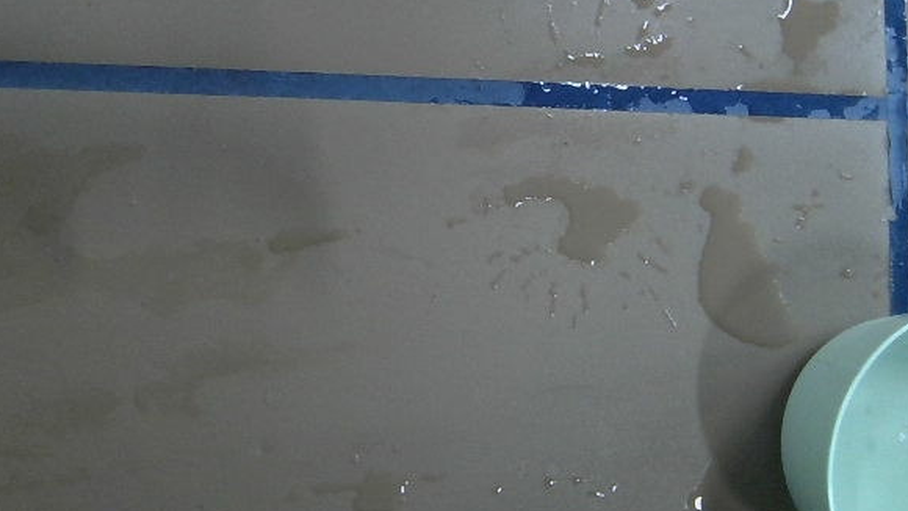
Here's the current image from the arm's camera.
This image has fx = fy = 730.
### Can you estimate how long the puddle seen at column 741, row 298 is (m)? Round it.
0.06 metres

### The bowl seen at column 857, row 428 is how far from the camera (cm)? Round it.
29 centimetres

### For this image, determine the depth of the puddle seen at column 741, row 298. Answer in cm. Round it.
29 centimetres

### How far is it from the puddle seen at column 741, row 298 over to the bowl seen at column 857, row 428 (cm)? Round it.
7 centimetres

